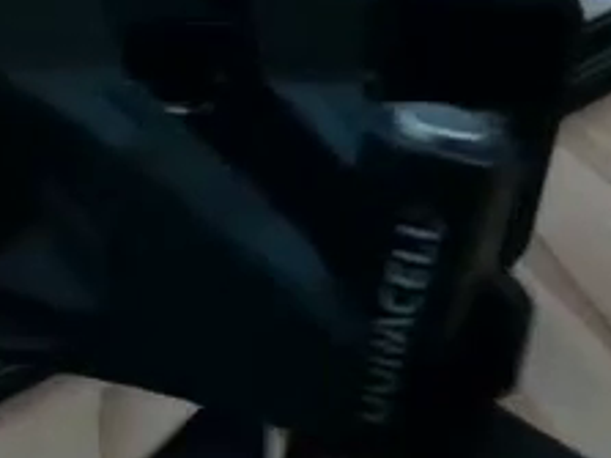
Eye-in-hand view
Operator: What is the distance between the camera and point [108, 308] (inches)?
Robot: It's roughly 4.0 inches from the lens.
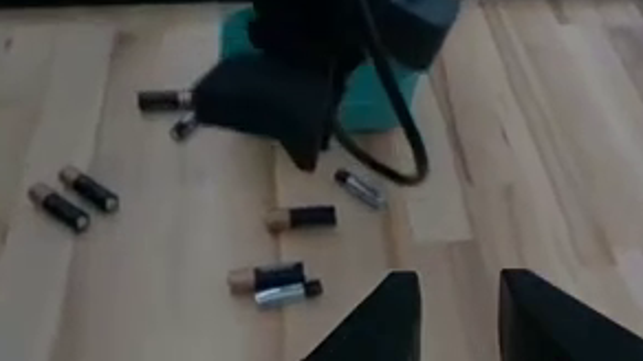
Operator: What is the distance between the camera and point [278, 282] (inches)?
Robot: It's roughly 18.2 inches from the lens.
